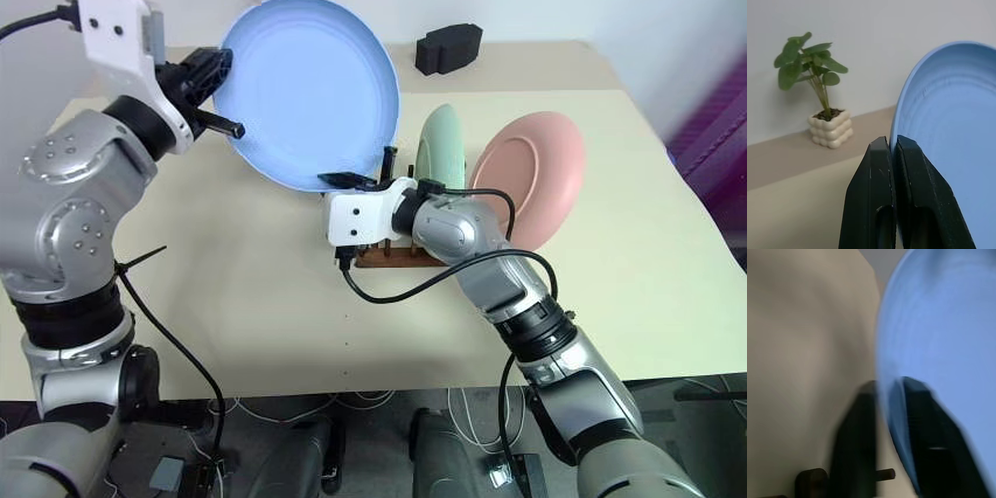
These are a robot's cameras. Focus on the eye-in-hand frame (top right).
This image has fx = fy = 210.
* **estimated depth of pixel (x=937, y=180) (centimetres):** 7
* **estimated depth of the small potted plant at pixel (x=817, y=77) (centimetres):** 50
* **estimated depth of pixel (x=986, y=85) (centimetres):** 17
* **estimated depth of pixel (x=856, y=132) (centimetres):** 59
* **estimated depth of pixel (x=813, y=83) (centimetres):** 51
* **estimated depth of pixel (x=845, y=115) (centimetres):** 54
